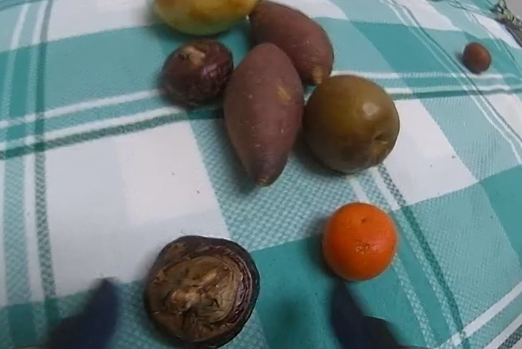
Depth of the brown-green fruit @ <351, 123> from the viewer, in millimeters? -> 148 mm
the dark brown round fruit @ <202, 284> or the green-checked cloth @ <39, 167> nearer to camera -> the dark brown round fruit
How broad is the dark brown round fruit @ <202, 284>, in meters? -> 0.038 m
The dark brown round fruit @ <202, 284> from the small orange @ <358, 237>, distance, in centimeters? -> 6.4 cm
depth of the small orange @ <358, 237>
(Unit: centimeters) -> 13.2 cm
